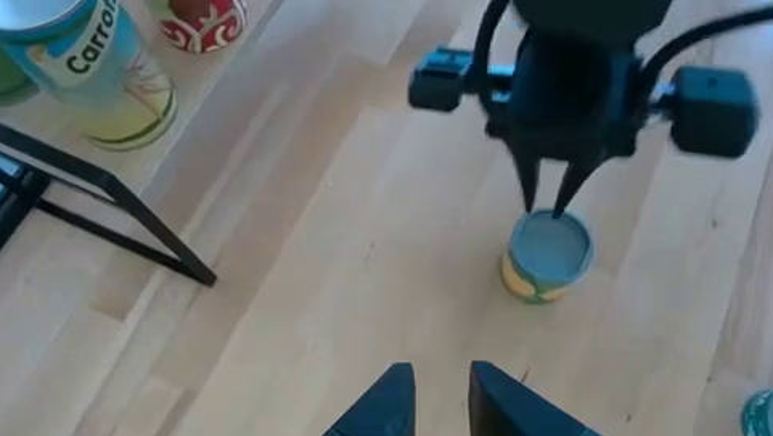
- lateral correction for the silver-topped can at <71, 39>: 17.1 cm to the left
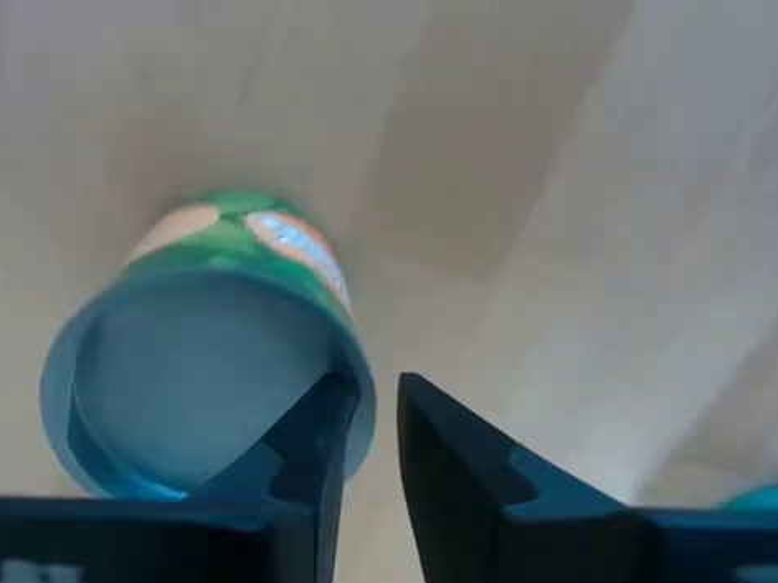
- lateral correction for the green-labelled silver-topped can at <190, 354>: 3.7 cm to the left
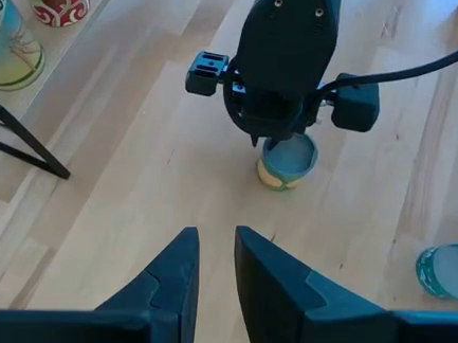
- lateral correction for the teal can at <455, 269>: 29.9 cm to the right
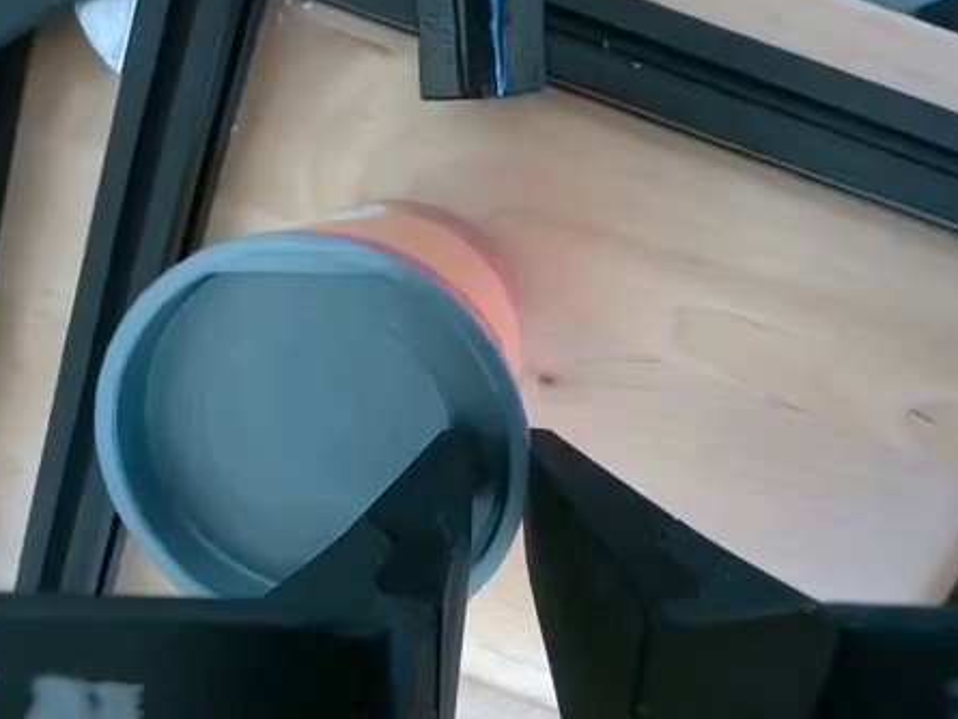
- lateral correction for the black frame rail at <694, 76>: 4.2 cm to the right
